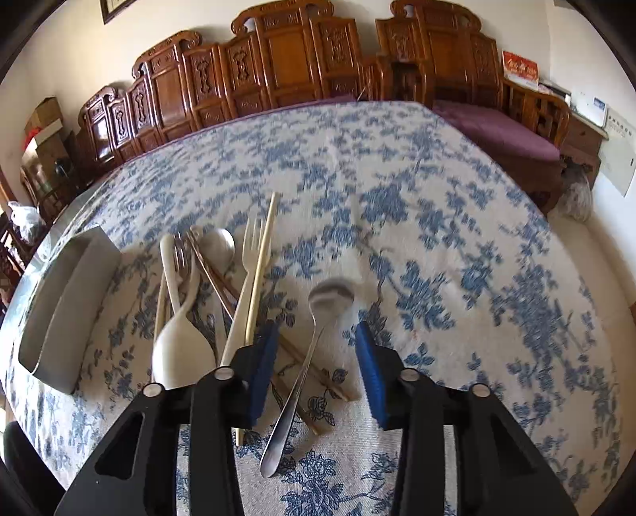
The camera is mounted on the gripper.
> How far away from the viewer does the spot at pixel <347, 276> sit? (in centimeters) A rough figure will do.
Roughly 18 centimeters.
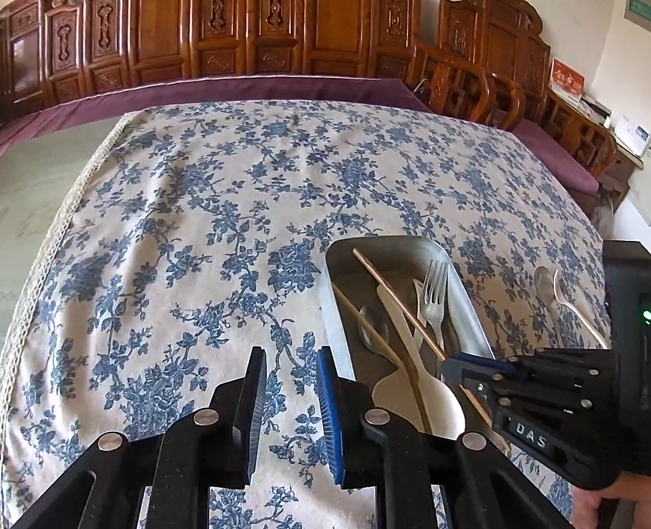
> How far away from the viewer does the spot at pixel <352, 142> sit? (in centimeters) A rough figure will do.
Roughly 52 centimeters.
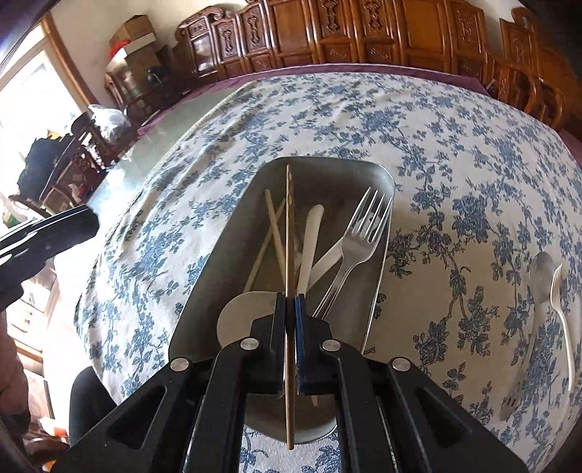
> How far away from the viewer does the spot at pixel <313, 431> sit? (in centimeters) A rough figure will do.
Roughly 10 centimeters.
